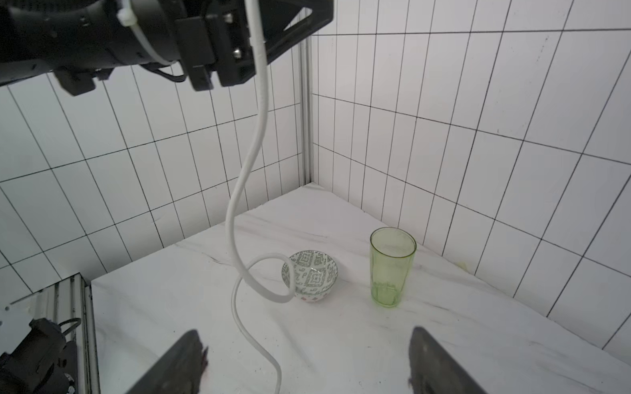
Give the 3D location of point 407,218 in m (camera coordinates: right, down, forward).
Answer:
(0.246, 0.055, 0.736)

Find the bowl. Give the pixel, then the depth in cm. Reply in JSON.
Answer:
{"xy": [310, 276], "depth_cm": 59.7}

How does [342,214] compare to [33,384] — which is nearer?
[33,384]

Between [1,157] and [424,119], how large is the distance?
853 millimetres

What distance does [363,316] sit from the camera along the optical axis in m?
0.537

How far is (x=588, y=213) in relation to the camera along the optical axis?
45.5 cm

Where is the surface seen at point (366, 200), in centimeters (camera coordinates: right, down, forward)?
(15.4, 1.1, 83.4)

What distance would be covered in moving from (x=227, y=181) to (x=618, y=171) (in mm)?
821

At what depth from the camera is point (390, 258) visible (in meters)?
0.482

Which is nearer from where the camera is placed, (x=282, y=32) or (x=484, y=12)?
(x=282, y=32)

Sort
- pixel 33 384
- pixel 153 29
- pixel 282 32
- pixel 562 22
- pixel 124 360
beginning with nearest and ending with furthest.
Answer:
1. pixel 153 29
2. pixel 282 32
3. pixel 33 384
4. pixel 562 22
5. pixel 124 360

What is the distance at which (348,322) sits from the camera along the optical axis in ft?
1.727

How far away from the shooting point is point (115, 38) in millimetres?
164

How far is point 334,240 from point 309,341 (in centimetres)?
26.6

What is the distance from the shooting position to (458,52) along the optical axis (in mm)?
515

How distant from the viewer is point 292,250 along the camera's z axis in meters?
0.684

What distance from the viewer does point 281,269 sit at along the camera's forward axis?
63.2 centimetres

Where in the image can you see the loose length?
(264, 115)

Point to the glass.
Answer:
(391,265)

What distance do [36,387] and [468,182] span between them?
0.783 metres
